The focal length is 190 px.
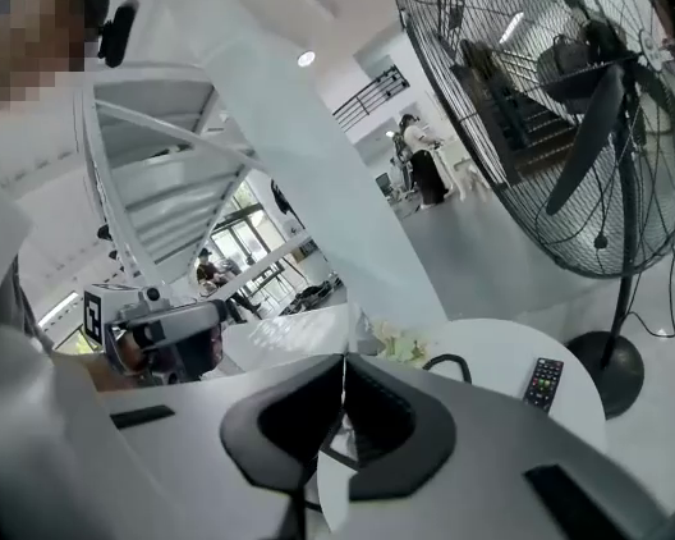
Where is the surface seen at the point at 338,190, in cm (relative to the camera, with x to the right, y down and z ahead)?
(0.0, -24.1, 55.2)

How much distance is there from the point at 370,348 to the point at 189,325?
65.1cm

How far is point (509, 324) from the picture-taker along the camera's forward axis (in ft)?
1.009

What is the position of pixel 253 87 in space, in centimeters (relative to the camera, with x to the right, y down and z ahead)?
(-28.4, -58.3, 44.8)

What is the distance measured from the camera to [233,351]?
1226 mm

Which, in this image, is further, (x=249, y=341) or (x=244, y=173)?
(x=249, y=341)

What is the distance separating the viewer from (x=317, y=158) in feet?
1.705

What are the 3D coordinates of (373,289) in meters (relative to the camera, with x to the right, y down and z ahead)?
(0.129, 0.071, 0.675)

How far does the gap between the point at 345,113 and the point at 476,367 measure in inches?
256.17

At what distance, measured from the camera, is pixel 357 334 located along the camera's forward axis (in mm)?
742

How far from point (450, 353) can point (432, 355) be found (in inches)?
1.52

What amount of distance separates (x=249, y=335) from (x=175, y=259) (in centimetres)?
77.1

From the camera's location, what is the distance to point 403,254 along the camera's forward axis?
64.8cm

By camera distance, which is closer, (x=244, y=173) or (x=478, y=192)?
(x=244, y=173)

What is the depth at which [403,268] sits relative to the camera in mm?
648

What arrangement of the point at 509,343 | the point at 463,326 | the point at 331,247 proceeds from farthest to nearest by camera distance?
the point at 331,247
the point at 463,326
the point at 509,343

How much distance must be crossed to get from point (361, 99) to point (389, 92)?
2.738 ft

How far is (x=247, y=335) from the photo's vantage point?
4.431ft

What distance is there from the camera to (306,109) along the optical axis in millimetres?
474

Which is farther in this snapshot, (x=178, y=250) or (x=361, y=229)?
(x=178, y=250)

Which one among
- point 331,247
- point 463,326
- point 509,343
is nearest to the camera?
point 509,343

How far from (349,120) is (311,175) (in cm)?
594.0

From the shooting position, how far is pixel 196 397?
4.9 centimetres
